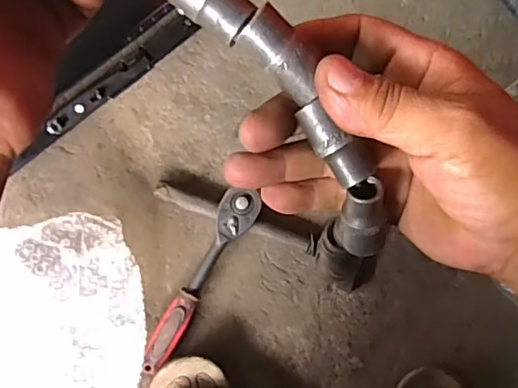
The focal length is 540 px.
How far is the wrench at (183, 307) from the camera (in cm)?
63.1
